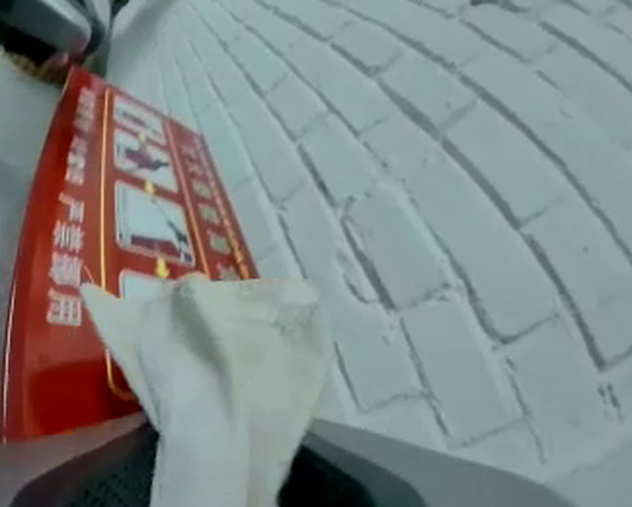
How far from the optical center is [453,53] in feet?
0.992

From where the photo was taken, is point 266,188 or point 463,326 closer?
point 463,326

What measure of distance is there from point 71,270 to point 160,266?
0.060 meters

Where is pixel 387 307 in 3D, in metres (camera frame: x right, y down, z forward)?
(0.064, 0.046, 0.265)

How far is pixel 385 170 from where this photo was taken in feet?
1.000

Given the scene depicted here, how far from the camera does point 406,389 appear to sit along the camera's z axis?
9.26 inches

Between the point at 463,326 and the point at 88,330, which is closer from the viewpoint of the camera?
the point at 88,330

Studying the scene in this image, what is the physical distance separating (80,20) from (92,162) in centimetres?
9.7

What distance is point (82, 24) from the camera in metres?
0.116

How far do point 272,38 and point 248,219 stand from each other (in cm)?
36.5

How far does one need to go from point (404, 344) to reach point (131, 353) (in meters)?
0.219

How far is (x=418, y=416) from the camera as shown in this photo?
0.224m

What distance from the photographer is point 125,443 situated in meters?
0.063

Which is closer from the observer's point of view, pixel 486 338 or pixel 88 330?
pixel 88 330

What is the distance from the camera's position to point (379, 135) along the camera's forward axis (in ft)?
1.049

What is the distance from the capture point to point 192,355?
0.085 metres

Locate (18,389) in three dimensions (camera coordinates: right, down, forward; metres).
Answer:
(-0.106, 0.051, 0.066)

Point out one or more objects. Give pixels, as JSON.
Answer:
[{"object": "cloth", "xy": [203, 406]}]
